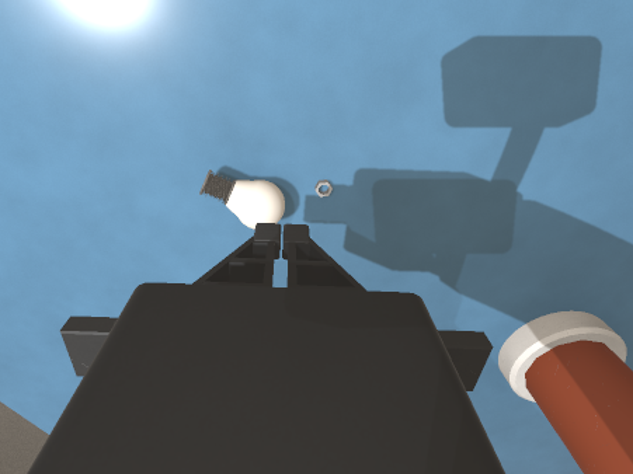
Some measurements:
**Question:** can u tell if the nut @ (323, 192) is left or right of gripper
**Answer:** right

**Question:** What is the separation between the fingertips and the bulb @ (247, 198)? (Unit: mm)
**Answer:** 56 mm

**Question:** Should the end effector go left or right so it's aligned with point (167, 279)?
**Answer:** left

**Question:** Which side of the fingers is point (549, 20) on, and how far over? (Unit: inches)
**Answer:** 5.5 in right

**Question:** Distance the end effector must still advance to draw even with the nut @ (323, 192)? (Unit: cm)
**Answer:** 7.5 cm

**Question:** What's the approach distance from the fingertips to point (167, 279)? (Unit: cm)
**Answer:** 7.4 cm

